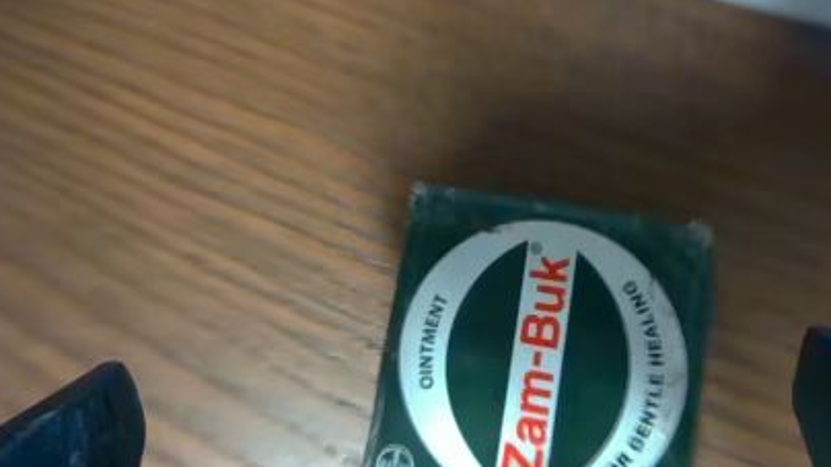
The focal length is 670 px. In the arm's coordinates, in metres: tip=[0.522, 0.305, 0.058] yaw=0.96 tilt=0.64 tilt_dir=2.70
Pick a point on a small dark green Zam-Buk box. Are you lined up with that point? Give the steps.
Small dark green Zam-Buk box: at (533, 414)
Spot straight below the gripper: (472, 377)
Offset right in the image ~ 0.012 m
Offset up in the image ~ -0.006 m
Image right, in the arm's axes = (cos(yaw), sin(yaw)) = (cos(0.96), sin(0.96)) = (0.574, 0.819)
Image up, in the arm's axes = (-sin(yaw), cos(yaw)) = (-0.819, 0.574)
Move = offset right * image right + offset up * image up = 0.012 * (0.574, 0.819) + (-0.006) * (-0.819, 0.574) = (0.012, 0.006) m
New position = tip + move = (0.522, 0.305) + (0.012, 0.006) = (0.534, 0.311) m
Distance to move = sqrt(0.012**2 + 0.006**2) = 0.013 m
Lined up (within 0.02 m)? 0.013 < 0.02, so yes
